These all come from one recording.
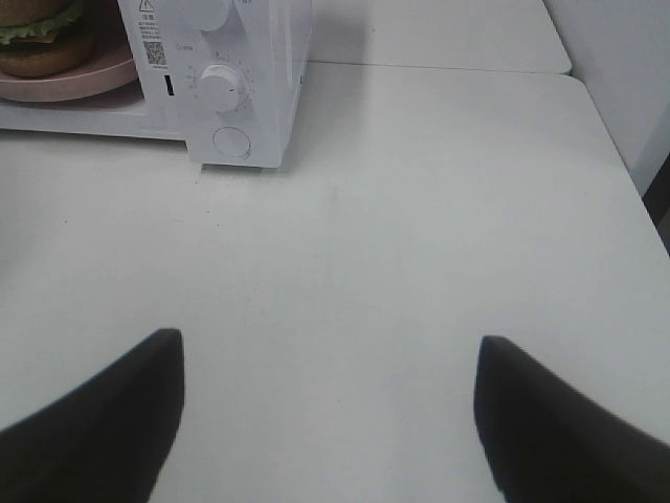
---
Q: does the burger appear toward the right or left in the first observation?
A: left
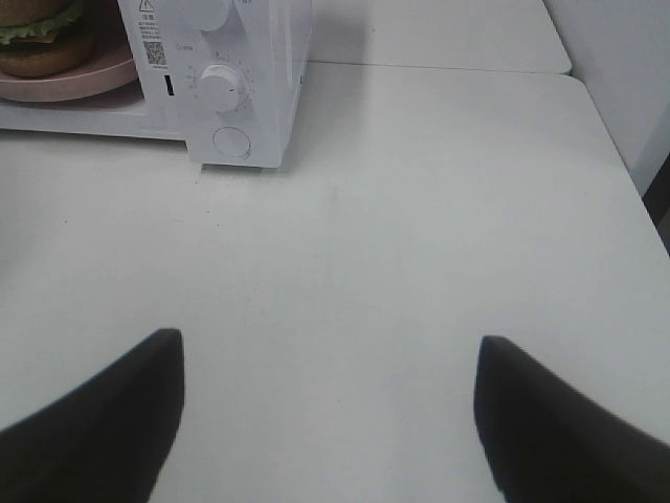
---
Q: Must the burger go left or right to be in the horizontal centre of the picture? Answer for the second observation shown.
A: right
